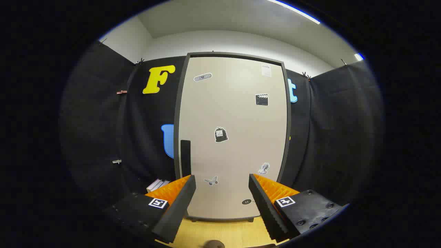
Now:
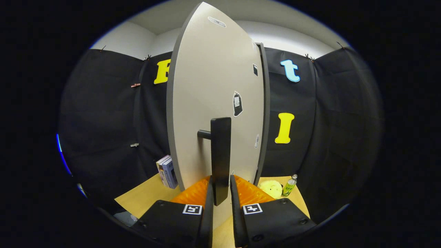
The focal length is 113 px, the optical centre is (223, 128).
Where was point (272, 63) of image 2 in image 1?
hidden
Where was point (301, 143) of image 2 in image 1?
[294, 163]
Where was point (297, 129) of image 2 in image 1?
[291, 150]
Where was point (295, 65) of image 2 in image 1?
[293, 85]
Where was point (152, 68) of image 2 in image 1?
[142, 74]
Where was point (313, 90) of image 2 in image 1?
[307, 110]
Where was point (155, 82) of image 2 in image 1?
[144, 91]
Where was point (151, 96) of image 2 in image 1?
[137, 107]
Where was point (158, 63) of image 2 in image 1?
[150, 69]
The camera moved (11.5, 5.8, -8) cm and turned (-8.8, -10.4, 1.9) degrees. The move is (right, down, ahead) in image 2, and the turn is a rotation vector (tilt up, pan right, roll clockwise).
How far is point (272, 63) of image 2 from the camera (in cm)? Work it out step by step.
Match in image 1: hidden, so can't triangulate
Estimated depth ≈ 75.2 cm
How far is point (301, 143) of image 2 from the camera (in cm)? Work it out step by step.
Match in image 1: (294, 163)
Lens distortion: too large to triangulate
Estimated depth ≈ 86.1 cm
